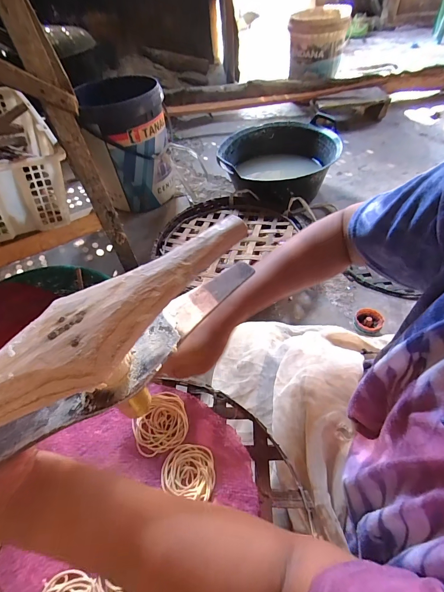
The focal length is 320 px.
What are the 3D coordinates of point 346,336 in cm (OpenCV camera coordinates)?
(23.0, 7.5, 58.4)

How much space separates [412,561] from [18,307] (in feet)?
2.78

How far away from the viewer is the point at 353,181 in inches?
48.26

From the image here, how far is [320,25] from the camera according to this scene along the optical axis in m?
1.52

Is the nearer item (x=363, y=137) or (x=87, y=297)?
(x=87, y=297)

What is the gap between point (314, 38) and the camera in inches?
60.18

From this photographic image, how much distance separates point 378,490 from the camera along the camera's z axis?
306 mm

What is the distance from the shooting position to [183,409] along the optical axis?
0.42 metres

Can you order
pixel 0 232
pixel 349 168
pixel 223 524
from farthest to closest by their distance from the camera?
pixel 349 168 > pixel 0 232 > pixel 223 524

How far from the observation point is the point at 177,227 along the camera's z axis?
1.04 metres

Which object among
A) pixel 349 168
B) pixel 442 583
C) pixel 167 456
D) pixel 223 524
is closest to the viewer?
pixel 442 583

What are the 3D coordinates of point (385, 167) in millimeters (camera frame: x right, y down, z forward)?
(684, -536, 1315)

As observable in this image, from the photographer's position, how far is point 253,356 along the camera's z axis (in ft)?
1.85

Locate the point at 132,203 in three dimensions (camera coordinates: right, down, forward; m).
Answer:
(-0.348, -0.356, 1.219)

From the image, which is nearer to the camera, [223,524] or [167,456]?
[223,524]

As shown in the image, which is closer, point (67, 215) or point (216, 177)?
point (67, 215)

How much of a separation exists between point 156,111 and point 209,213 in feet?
1.26

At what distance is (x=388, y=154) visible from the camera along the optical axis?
4.643 feet

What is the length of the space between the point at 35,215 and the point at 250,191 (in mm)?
659

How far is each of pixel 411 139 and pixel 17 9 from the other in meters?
1.59

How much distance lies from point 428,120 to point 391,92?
23.8cm

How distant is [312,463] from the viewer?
37.0cm

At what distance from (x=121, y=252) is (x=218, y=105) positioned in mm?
1146
